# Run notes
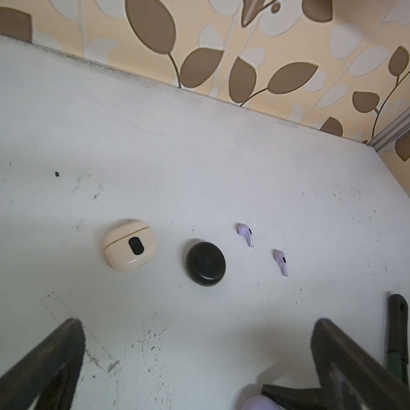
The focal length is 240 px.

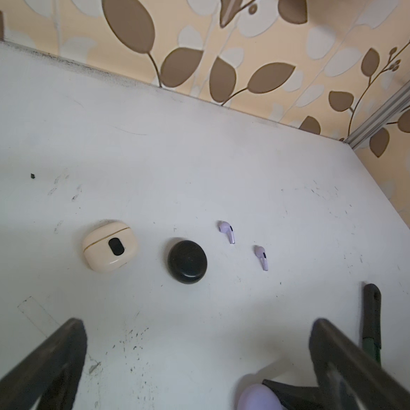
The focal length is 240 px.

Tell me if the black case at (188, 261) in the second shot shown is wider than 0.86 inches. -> Yes
